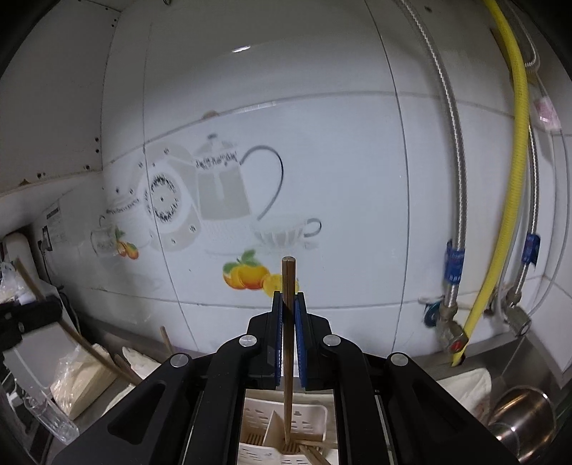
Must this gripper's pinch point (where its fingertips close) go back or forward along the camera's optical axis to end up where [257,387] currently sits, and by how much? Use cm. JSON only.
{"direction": "back", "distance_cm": 6.3}

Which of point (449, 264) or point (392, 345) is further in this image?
point (392, 345)

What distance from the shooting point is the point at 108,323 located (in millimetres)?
419

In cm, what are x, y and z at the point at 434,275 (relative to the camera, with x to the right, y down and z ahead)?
(18.6, 4.0, 22.7)

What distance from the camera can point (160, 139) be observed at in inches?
9.40

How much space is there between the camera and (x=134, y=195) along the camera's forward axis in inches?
10.76

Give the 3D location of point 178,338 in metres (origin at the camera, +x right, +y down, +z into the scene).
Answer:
(-0.201, 0.179, 0.353)

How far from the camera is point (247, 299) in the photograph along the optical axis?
28.8cm

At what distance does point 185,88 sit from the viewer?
0.212 m

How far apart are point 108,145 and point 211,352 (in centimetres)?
41.0

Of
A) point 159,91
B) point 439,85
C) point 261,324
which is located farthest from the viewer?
point 159,91

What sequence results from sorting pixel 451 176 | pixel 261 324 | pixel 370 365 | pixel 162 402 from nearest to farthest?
1. pixel 162 402
2. pixel 370 365
3. pixel 261 324
4. pixel 451 176

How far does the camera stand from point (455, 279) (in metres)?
0.186

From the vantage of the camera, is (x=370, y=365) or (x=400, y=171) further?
(x=400, y=171)

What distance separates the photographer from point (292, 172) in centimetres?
22.5

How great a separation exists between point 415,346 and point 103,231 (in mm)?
576

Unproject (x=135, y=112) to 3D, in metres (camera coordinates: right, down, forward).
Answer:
(-0.227, -0.198, 0.232)

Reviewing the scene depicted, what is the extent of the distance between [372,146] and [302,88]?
9.8 centimetres

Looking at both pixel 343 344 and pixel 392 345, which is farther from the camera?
pixel 392 345

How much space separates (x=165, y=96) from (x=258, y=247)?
0.248 meters

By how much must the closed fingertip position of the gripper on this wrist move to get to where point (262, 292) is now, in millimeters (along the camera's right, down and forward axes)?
(-30, 28, 150)

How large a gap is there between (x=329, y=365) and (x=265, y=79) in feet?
0.861

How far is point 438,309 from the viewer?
0.223m

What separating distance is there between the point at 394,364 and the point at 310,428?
0.258 meters

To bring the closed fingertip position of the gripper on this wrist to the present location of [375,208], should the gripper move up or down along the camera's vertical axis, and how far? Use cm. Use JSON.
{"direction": "up", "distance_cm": 7.3}

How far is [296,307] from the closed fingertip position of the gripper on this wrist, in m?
0.017

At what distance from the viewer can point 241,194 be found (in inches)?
9.58
